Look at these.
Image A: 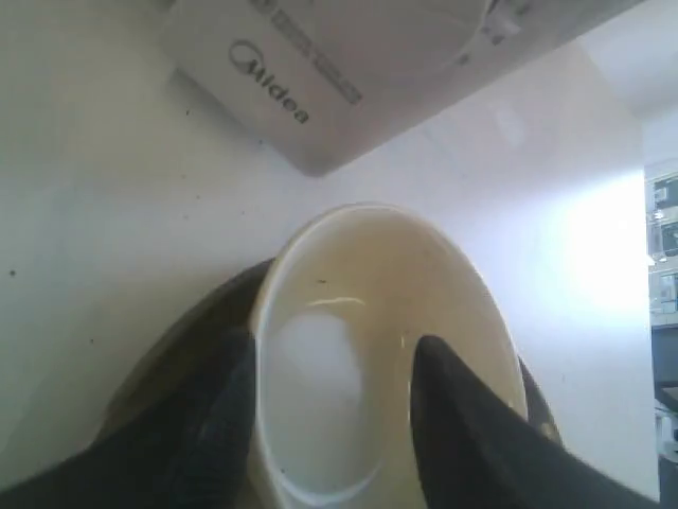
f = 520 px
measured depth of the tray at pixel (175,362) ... 17.4cm
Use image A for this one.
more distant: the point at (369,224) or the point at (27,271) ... The point at (369,224)
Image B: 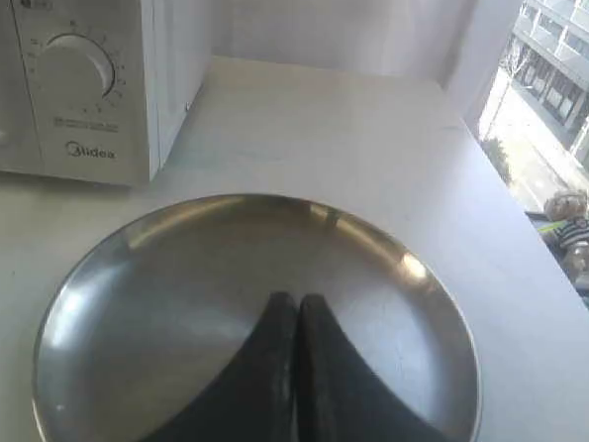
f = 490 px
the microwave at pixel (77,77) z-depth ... 32.6cm
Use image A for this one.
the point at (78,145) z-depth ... 18.6cm
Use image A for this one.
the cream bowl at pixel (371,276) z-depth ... 22.3cm
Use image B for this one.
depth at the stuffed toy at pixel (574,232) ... 159.3cm
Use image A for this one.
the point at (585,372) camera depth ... 35.6cm
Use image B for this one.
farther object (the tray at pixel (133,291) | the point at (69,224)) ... The point at (69,224)
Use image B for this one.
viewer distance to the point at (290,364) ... 8.7cm
